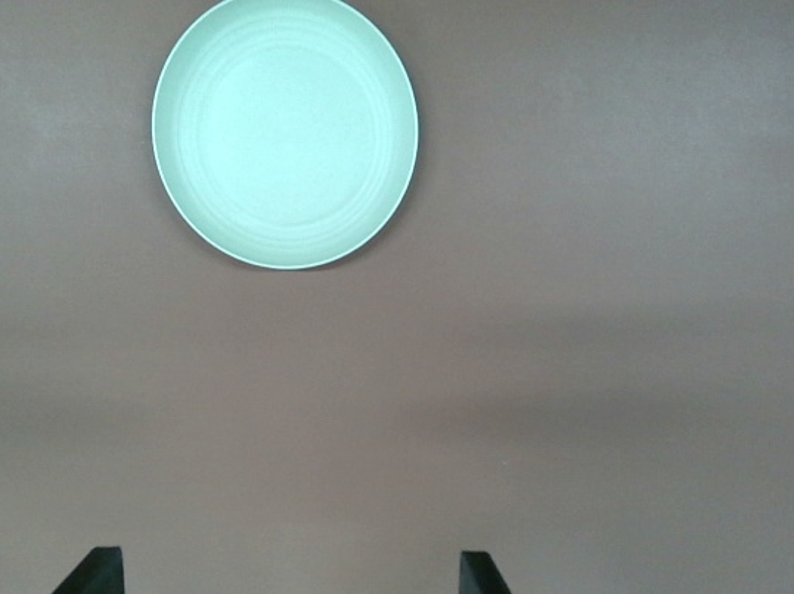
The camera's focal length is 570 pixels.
Input: What direction, left or right, puts the gripper in line with the mint plate seen at (285, 131)?
Output: Left
Input: wrist camera vertical offset from the gripper's centerline to the mint plate seen at (285, 131)
I need it in cm.
Output: Up 21.8 cm
Input: After going 86 cm forward, am I still short of the mint plate seen at (285, 131)?
Output: No
